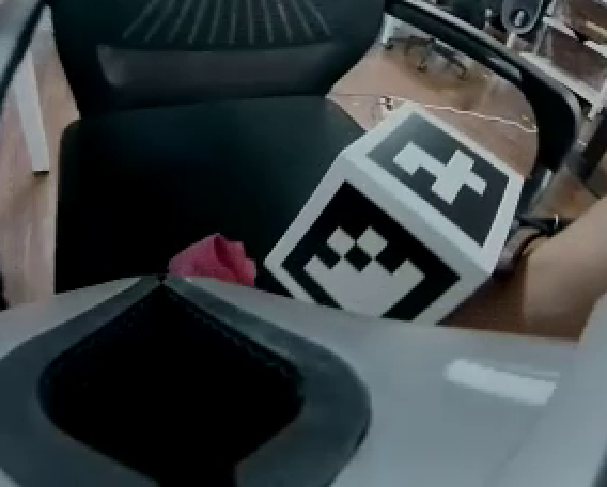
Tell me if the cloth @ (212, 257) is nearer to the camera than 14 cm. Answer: no
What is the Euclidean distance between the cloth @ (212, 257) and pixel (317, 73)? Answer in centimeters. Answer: 40.6 cm
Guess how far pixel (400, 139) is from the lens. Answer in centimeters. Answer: 13.6 cm
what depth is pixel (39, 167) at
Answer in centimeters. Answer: 73.5 cm
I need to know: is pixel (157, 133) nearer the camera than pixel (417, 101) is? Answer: yes
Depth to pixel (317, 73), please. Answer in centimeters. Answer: 51.8 cm
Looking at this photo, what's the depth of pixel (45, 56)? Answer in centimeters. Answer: 113.5 cm
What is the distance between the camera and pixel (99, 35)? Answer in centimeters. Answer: 26.0 cm
